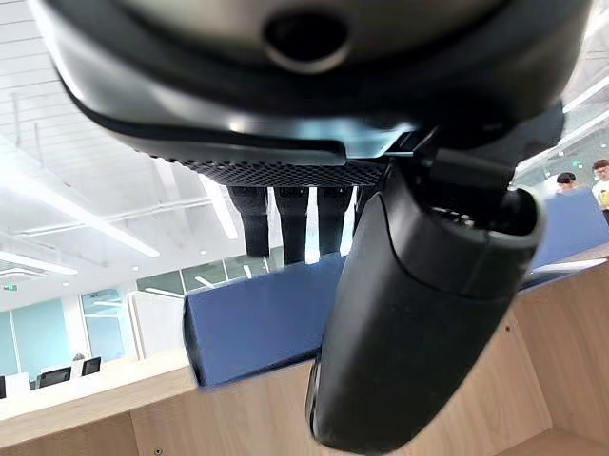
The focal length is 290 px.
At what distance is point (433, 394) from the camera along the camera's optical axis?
0.070 meters

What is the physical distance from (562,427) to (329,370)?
0.567 meters

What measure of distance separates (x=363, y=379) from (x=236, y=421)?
1.327 ft

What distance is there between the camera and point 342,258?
0.119 metres

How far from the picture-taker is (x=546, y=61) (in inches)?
1.73

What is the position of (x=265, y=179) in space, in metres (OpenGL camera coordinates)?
(-0.017, 0.019, -0.092)

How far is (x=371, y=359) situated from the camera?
6.8cm

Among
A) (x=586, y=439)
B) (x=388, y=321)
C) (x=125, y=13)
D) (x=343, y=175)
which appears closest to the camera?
(x=125, y=13)

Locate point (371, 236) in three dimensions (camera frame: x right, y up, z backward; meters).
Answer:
(0.012, 0.001, -0.065)

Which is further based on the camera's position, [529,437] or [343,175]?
[529,437]

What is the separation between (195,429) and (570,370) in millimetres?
541

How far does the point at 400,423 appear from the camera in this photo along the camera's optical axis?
3.04 inches

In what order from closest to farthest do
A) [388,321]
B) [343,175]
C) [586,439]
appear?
[388,321]
[343,175]
[586,439]

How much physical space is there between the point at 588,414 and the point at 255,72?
59.8cm

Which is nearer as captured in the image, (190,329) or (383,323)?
(383,323)

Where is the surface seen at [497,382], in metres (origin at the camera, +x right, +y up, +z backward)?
(0.283, -0.226, -0.459)

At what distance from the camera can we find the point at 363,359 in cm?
6.8

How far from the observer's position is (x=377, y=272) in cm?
6.1

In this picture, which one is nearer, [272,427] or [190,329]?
[190,329]

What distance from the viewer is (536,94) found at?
1.89 inches

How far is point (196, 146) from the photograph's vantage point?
61 mm

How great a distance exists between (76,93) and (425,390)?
0.314 ft

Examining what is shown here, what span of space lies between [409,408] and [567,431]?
20.84 inches
